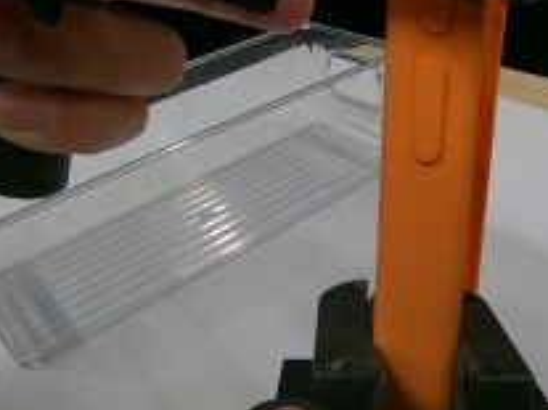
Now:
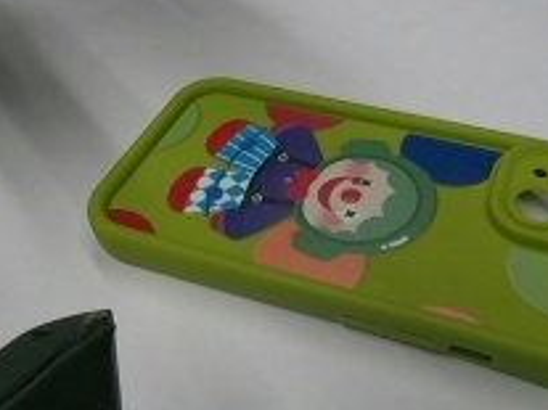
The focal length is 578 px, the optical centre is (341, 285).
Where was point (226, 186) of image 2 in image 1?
out of view
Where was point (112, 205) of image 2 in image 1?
out of view
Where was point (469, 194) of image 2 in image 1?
out of view
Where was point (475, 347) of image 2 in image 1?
out of view
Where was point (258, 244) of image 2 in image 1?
out of view
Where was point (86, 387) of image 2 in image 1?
on the gripper
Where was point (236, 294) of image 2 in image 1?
out of view
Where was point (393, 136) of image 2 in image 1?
out of view
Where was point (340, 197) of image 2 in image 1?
out of view
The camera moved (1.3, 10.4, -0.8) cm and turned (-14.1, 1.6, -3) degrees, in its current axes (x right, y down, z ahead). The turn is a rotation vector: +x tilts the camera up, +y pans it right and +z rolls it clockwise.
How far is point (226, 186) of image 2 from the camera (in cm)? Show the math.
In image 1: out of view, so can't triangulate
Depth by eye ≈ 17.1 cm
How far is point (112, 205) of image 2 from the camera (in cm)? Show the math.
In image 1: out of view, so can't triangulate
Depth by eye ≈ 16.9 cm
